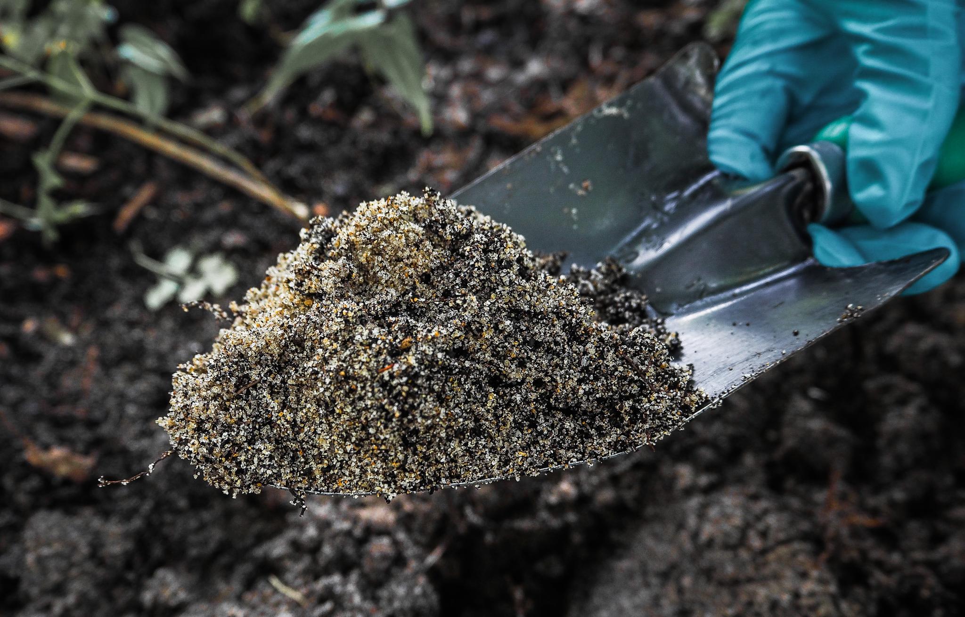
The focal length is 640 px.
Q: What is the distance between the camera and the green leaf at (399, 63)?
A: The depth at the green leaf at (399, 63) is 220 millimeters.
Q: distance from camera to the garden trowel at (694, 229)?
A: The distance between the camera and the garden trowel at (694, 229) comes out to 160 millimeters.
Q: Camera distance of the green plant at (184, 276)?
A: Measured from the camera, the green plant at (184, 276) is 230 millimeters away.
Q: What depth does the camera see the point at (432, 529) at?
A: Looking through the camera, the point at (432, 529) is about 174 millimeters away.
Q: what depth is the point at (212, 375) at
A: The point at (212, 375) has a depth from the camera of 119 millimeters.
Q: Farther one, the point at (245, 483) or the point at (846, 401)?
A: In terms of distance to the camera, between the point at (245, 483) and the point at (846, 401) the larger belongs to the point at (846, 401).
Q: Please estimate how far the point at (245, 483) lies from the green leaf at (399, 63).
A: The segment joining the point at (245, 483) and the green leaf at (399, 63) has a length of 155 millimeters.
